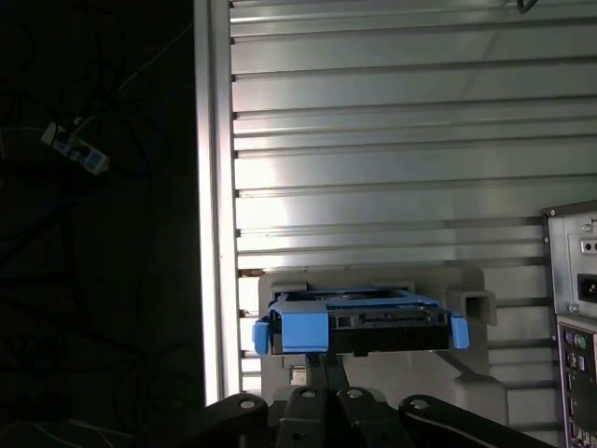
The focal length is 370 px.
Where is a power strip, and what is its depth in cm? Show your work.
Location: (71, 147)
Edges: (46, 130), (107, 169)
Size in pixels = √((107 - 46)² + (169 - 130)²) = 72 px
Real size ≈ 23.7 cm
Depth = focal length × real size / size in pixels = 370 × 23.7 / 72 = 121.8 cm
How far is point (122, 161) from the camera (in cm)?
120.0
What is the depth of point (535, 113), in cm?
36.3
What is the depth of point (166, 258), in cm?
118.7
